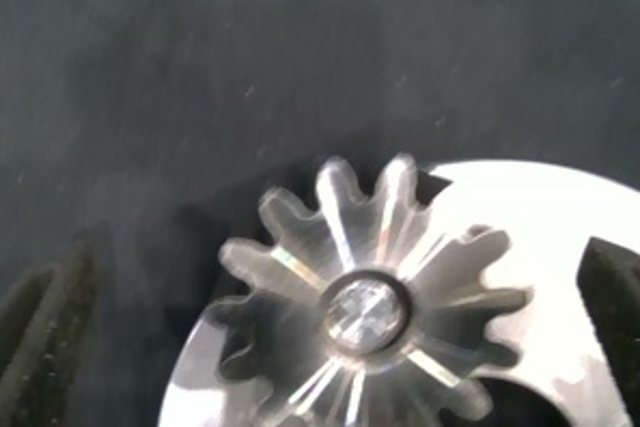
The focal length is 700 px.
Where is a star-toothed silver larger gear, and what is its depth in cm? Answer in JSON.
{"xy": [365, 311], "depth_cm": 11.6}
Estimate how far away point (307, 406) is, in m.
0.12
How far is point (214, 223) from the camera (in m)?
0.14
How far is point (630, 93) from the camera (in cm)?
13.6
